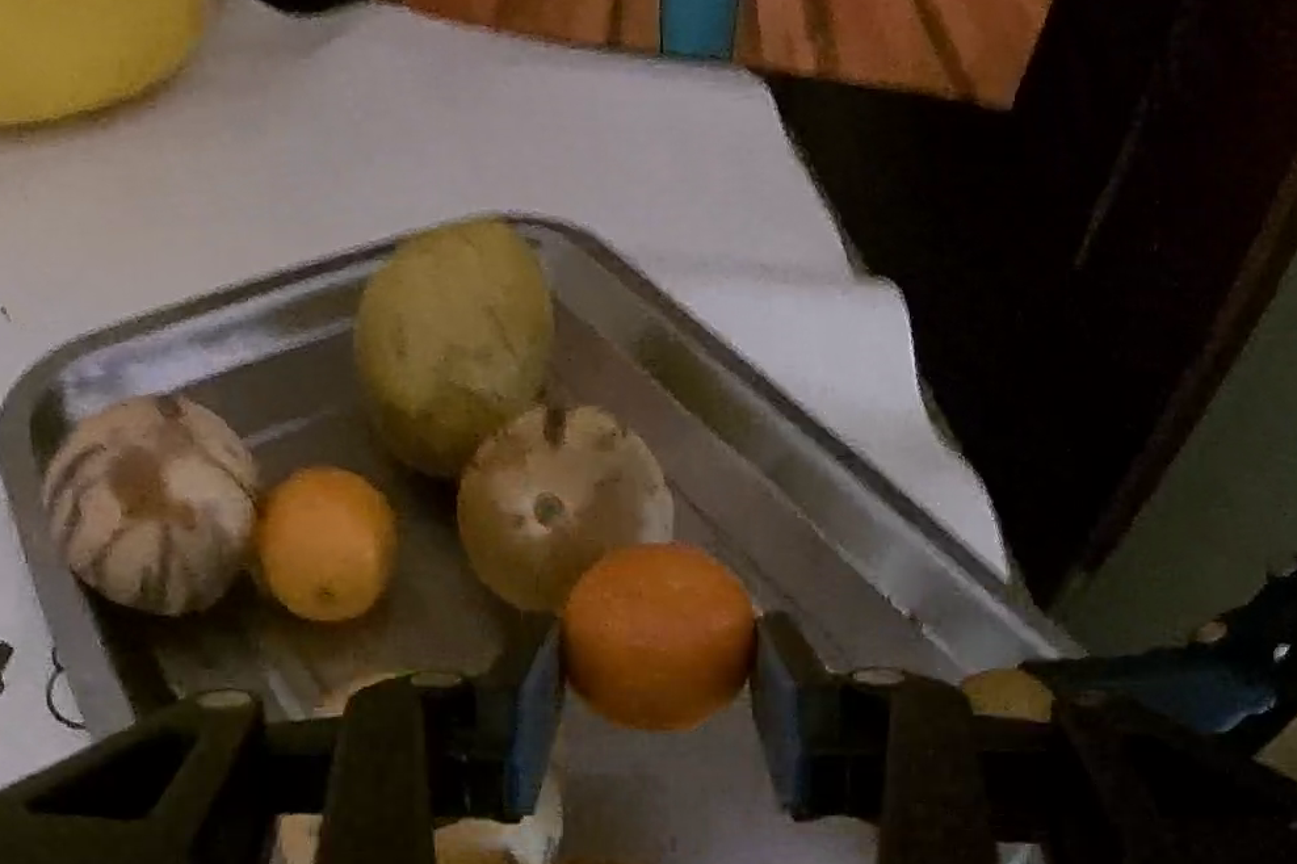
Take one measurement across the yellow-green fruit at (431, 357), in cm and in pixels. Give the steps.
Real span ~ 5.9 cm
Edge pixels: (373, 412), (536, 258)
Span in the image = sqrt((536 - 373)**2 + (412 - 258)**2) = 224 px
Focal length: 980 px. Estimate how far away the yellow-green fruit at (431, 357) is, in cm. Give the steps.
Depth = focal length * real span / span in the image = 980 * 5.9 / 224 = 25.8 cm
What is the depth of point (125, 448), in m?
0.184
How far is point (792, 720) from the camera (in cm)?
11.6
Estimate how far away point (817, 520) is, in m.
0.265
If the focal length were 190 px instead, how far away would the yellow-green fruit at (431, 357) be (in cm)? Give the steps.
Depth = focal length * real span / span in the image = 190 * 5.9 / 224 = 5.0 cm
